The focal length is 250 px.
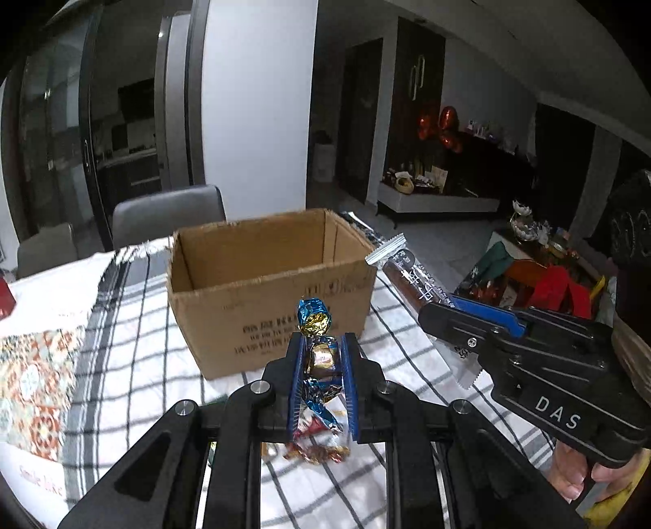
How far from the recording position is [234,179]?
1.270 meters

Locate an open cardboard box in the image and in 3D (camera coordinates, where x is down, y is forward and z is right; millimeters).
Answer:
(265, 301), at (25, 246, -57)

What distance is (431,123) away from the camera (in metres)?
2.083

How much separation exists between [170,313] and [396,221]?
8.062ft

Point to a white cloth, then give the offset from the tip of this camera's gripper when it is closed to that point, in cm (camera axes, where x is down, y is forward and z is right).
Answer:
(134,366), offset (10.2, 15.2, -28.4)

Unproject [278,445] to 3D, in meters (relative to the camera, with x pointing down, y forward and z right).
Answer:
(0.190, 0.234, -0.049)

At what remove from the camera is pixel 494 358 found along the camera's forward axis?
81 mm

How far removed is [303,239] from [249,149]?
108.6cm

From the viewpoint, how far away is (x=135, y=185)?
2.423m

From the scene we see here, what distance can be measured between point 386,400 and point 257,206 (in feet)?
4.853

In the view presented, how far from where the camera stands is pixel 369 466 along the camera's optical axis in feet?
0.711

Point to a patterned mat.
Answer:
(37, 374)

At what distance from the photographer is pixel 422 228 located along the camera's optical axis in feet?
8.185

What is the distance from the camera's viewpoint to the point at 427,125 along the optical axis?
2.085 meters

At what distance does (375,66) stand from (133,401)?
3183 mm

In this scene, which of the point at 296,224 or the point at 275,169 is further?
the point at 275,169

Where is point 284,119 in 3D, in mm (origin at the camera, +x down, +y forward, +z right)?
(-860, 1159, -208)

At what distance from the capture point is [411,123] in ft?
6.979

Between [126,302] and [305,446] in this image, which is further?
[126,302]

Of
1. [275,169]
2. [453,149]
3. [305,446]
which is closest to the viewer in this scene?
[305,446]
